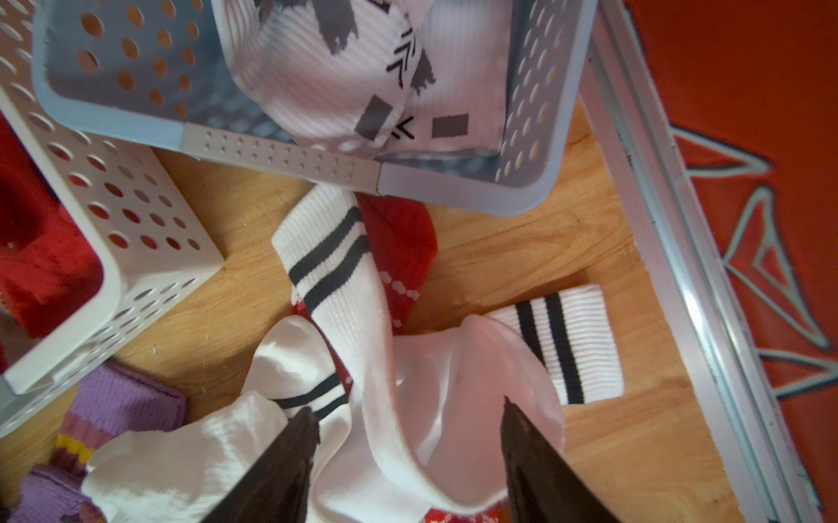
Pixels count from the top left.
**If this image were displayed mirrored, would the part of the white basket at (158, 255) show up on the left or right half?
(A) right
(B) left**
(A)

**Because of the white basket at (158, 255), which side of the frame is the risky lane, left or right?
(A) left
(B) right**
(A)

